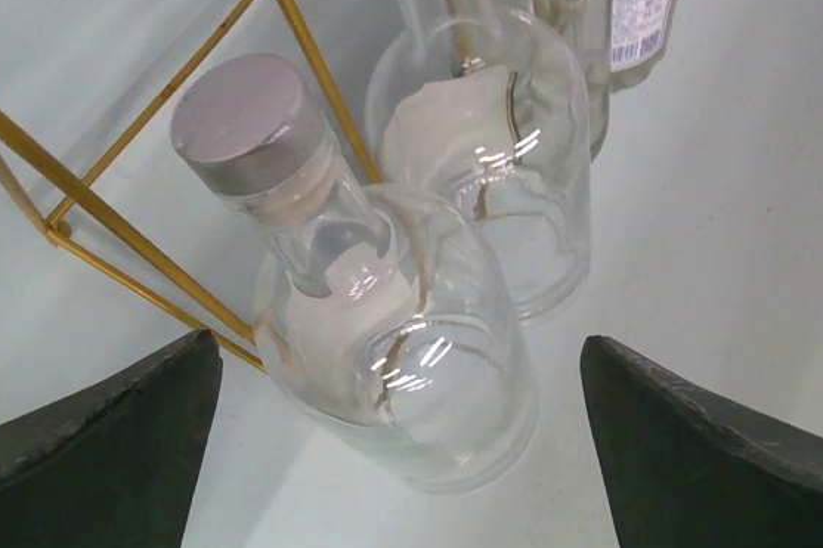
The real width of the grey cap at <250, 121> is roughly 3.1 cm.
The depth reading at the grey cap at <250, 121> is 13.9 cm.
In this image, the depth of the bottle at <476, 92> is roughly 23.3 cm.
